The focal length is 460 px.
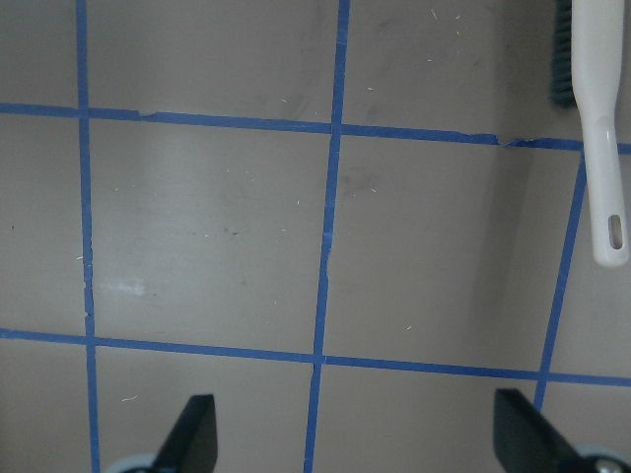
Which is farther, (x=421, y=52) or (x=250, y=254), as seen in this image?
(x=250, y=254)

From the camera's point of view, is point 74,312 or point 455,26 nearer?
point 455,26

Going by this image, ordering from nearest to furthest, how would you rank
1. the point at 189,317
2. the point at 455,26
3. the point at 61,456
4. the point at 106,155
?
1. the point at 455,26
2. the point at 106,155
3. the point at 189,317
4. the point at 61,456

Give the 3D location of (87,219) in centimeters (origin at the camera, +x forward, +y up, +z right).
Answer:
(46.2, 1.9, -23.2)

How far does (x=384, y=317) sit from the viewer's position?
1.550 feet

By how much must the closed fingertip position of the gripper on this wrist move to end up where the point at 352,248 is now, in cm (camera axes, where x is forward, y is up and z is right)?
(29.7, 4.7, 2.3)

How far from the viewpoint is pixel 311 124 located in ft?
1.422

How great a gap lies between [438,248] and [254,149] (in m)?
0.205

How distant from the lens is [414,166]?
0.438 m

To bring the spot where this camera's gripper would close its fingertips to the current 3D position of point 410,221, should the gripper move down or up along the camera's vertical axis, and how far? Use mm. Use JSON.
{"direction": "up", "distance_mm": 74}

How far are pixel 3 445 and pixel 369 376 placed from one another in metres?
0.432

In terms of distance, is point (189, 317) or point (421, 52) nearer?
point (421, 52)

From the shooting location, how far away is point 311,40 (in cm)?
41.7

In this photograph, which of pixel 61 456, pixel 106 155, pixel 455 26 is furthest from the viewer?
pixel 61 456

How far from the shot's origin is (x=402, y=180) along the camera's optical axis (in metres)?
0.441

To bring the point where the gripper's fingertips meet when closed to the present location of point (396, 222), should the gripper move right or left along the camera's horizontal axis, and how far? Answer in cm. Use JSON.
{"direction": "right", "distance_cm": 6.6}

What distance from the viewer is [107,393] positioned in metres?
0.505

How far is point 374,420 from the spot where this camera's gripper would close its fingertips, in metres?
0.370

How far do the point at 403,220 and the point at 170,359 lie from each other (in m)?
0.288

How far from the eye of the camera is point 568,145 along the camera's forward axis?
42.8 cm

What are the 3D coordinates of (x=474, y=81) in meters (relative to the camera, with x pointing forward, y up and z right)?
(0.419, 0.144, 0.144)

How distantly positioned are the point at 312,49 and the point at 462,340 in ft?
1.064

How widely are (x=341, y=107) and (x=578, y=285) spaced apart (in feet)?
0.963

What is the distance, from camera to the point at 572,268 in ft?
1.487

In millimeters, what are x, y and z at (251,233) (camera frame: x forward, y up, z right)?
(458, 5, -65)

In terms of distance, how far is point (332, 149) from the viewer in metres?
0.437

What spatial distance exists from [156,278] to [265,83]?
0.740 ft
